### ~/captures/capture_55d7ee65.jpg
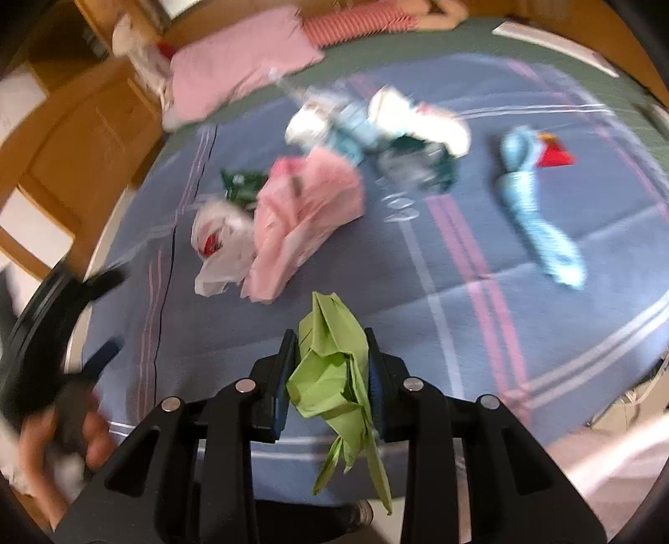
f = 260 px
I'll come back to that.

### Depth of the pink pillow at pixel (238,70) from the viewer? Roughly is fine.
22 in

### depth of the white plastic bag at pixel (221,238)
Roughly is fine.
8 in

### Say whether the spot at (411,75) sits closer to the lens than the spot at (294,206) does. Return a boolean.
false

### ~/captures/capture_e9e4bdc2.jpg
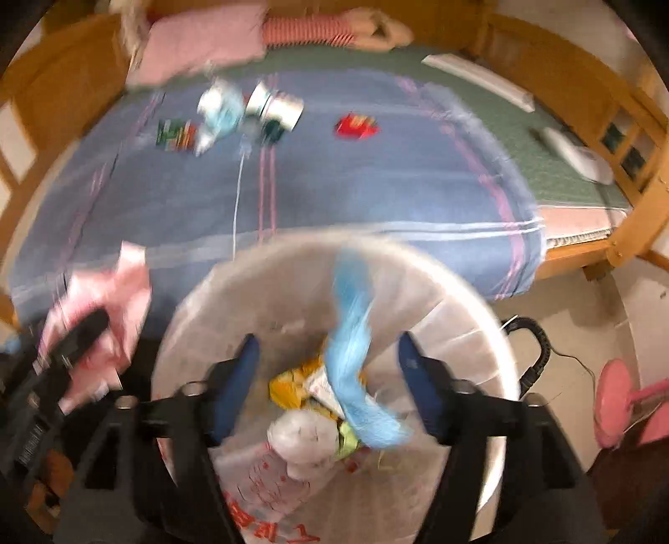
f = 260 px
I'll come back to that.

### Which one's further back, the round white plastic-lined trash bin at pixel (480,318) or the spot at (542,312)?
the spot at (542,312)

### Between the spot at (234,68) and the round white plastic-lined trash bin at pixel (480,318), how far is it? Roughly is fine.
36 in

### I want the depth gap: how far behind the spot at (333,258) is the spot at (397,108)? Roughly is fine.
10 in

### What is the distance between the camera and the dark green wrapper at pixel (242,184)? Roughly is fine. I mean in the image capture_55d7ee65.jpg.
10 in

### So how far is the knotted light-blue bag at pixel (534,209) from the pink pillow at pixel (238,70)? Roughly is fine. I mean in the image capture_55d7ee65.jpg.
32 in

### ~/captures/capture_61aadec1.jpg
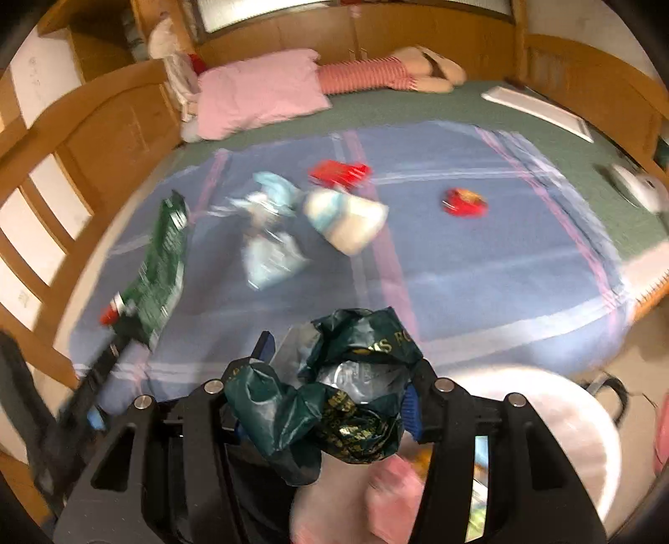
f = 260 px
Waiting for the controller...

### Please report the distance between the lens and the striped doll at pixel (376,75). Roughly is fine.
32 in

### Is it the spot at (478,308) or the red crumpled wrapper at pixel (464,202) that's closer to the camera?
the spot at (478,308)

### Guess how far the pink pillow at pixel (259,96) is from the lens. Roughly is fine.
29 in

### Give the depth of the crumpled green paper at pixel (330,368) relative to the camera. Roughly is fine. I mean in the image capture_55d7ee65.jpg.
4 in

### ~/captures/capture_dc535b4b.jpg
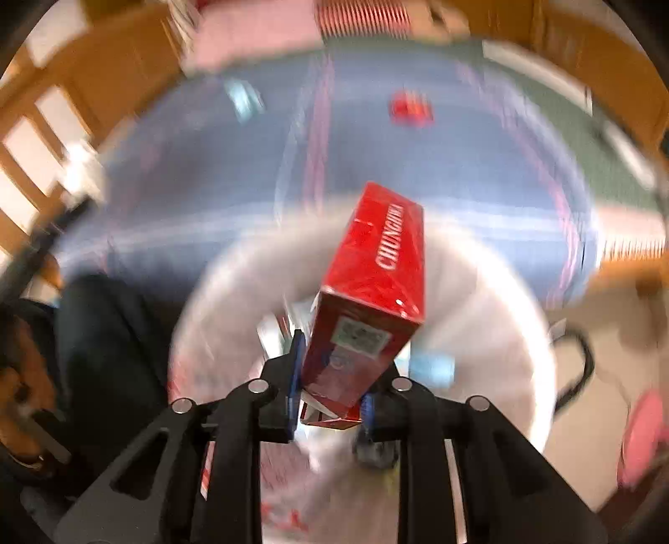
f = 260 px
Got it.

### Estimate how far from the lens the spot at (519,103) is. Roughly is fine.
13 in

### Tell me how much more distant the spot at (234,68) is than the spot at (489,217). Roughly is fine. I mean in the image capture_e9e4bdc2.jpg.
12 in

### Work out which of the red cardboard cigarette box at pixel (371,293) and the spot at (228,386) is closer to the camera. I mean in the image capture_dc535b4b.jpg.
the red cardboard cigarette box at pixel (371,293)

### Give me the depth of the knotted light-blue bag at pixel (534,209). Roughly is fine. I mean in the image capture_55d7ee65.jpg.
6 in

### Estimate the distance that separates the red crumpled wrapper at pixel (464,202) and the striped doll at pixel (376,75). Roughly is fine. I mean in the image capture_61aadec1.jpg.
34 in

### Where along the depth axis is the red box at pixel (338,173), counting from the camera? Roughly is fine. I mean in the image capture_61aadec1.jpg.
16 in

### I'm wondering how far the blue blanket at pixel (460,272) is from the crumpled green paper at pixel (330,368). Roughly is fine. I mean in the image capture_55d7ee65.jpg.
5 in

